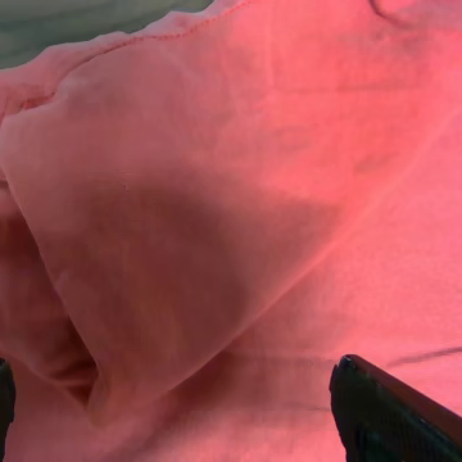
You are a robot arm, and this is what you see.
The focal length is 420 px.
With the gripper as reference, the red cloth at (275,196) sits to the right.
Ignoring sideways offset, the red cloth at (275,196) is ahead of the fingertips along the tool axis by 7.1 centimetres.
